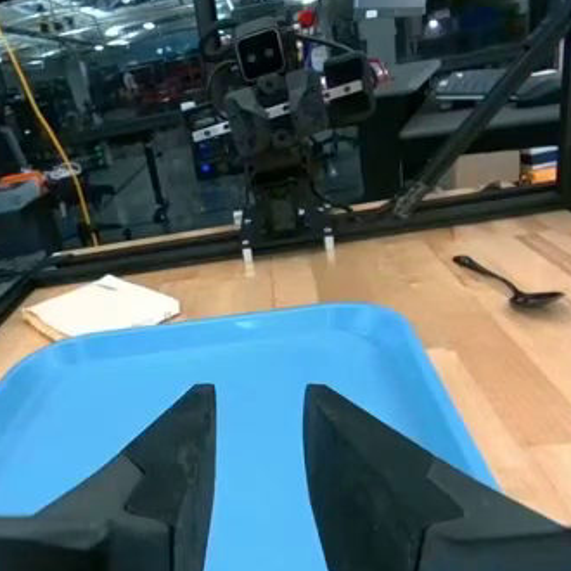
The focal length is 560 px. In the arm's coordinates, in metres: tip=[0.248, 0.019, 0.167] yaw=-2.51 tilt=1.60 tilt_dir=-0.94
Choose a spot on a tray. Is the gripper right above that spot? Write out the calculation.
Tray: at (87, 391)
Spot straight below the gripper: below the picture
Error right in the picture: about -0.145 m
Error up in the picture: about 0.351 m
Picture right, in the arm's axes = (cos(yaw), sin(yaw)) = (cos(-2.51), sin(-2.51)) = (-0.807, -0.590)
Picture up, in the arm's axes = (-sin(yaw), cos(yaw)) = (0.590, -0.807)
Move = error right * picture right + error up * picture up = -0.145 * (-0.807, -0.590) + 0.351 * (0.590, -0.807) = (0.324, -0.198) m
Target = tip + move = (0.248, 0.019) + (0.324, -0.198) = (0.572, -0.179) m
Length of the move = sqrt(0.324^2 + (-0.198)^2) = 0.380 m
Lined up (within 0.02 m)? 0.380 >= 0.02, so no
